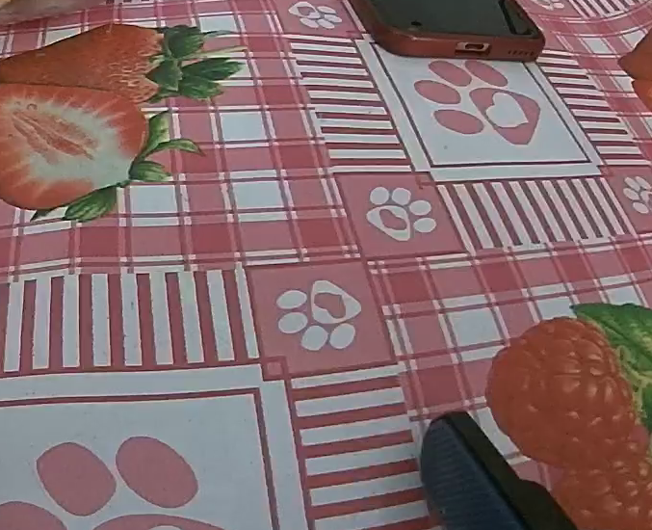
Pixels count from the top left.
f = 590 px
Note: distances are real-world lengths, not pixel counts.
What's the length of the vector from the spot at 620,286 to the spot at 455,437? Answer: approximately 8.8 centimetres
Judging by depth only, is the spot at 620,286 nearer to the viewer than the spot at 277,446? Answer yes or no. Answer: no
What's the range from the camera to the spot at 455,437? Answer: approximately 10.5 centimetres
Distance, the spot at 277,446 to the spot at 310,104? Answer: approximately 10.3 centimetres
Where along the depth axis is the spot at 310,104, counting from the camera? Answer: approximately 17.5 centimetres
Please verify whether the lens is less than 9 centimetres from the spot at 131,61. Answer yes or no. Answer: no
